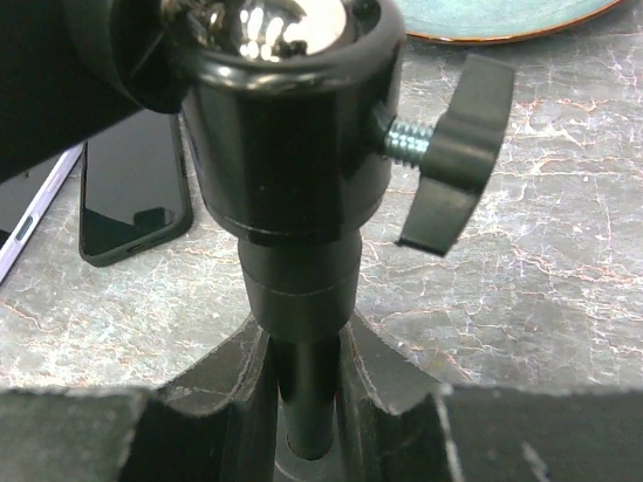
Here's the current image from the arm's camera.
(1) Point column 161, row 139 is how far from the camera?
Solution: Around 0.327 m.
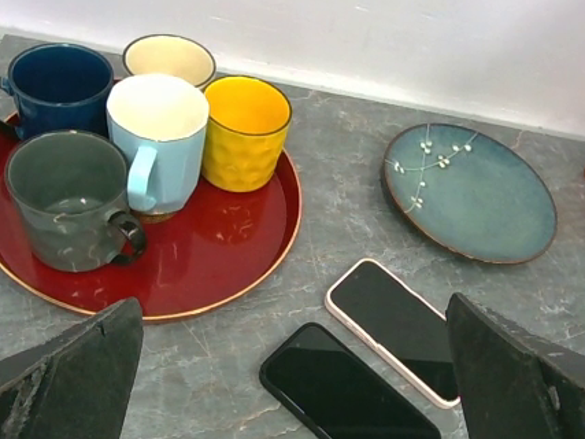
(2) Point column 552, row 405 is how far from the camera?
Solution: Around 0.086 m.
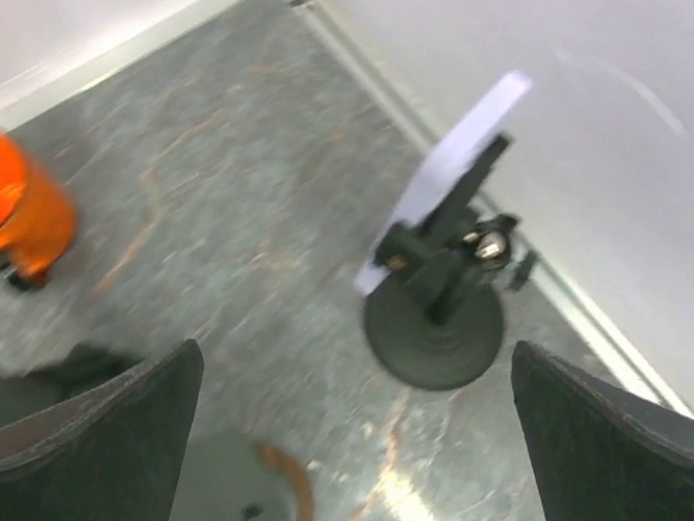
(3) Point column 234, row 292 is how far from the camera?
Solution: Around 0.443 m.
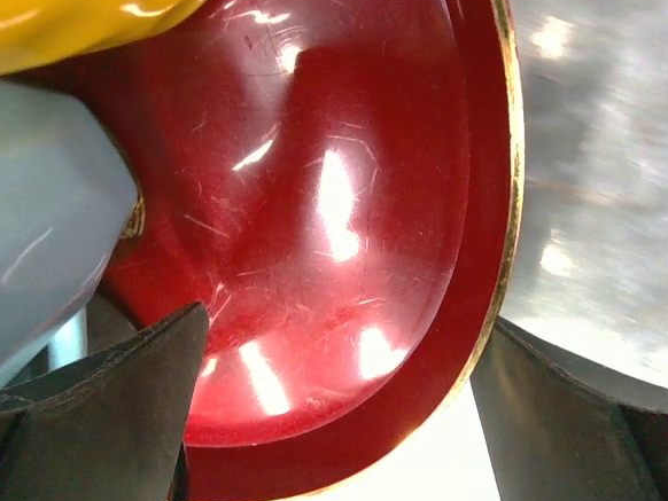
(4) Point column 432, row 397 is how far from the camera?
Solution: Around 0.132 m.
